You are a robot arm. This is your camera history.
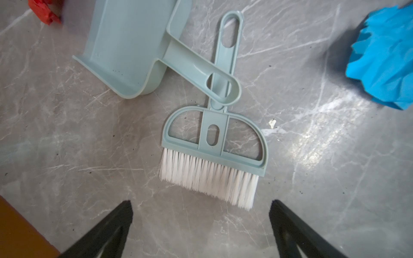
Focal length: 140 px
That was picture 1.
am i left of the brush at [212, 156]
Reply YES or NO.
YES
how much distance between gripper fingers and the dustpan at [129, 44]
0.168 metres in a straight line.
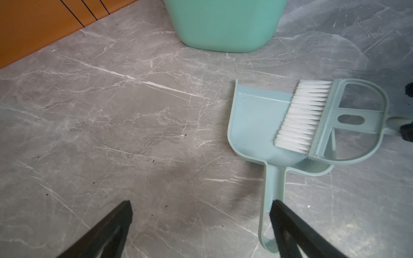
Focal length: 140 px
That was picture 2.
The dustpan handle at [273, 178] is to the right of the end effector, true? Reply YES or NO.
YES
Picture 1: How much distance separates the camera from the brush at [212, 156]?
It's 0.153 metres away.
